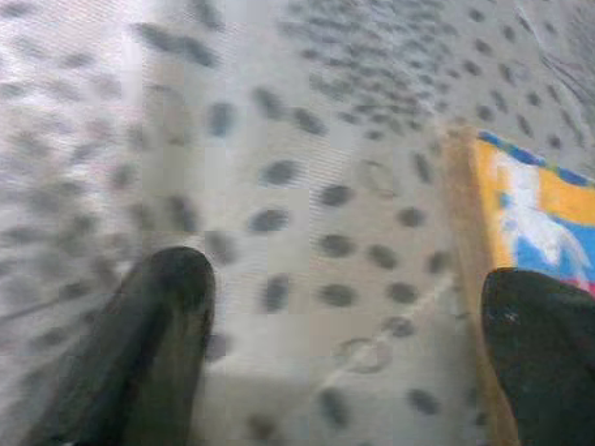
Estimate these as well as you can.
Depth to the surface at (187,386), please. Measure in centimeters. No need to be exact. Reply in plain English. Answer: Roughly 9 centimetres from the viewpoint.
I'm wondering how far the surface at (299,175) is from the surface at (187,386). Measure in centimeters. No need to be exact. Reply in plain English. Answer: My estimate is 5 centimetres.
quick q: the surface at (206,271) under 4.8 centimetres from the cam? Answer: No
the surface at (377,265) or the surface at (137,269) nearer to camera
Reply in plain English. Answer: The surface at (137,269) is nearer the lens.
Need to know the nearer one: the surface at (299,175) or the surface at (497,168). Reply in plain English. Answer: The surface at (299,175), by the look of it.
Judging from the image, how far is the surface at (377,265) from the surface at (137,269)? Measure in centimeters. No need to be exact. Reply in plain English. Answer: Around 5 centimetres.
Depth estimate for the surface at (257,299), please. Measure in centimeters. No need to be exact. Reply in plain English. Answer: About 10 centimetres from the camera.
